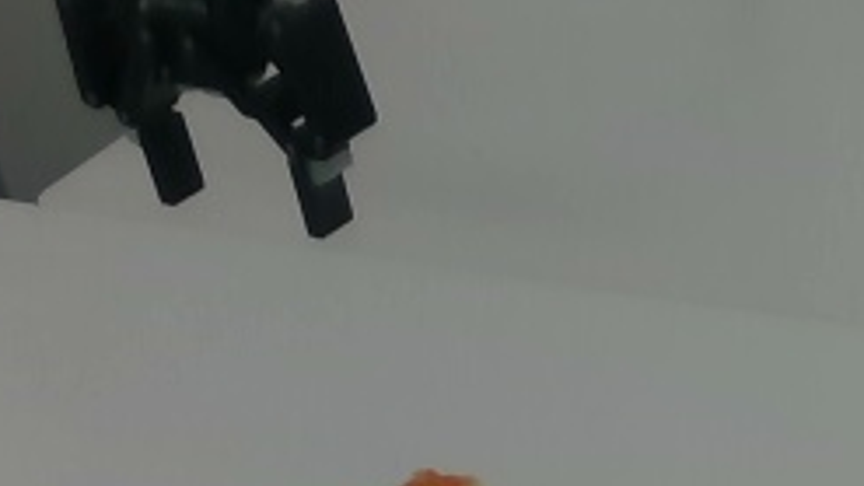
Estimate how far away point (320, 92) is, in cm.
82.8
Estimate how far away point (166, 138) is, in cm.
91.9
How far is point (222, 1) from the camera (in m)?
0.831
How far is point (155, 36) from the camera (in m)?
0.858
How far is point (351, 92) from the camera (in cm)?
84.3
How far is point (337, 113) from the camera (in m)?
0.843
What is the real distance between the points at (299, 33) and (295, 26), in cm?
0.3
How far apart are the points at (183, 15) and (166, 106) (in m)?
0.076
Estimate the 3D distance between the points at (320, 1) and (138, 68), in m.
0.099
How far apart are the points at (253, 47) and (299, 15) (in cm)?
3.4
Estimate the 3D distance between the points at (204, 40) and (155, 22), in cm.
3.0
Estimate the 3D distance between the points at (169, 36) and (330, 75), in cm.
7.9
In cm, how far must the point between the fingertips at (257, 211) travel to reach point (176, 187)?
4.5
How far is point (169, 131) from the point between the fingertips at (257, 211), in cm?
5.4
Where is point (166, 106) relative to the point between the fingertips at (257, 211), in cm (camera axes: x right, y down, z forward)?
-4.1, -4.6, 0.7
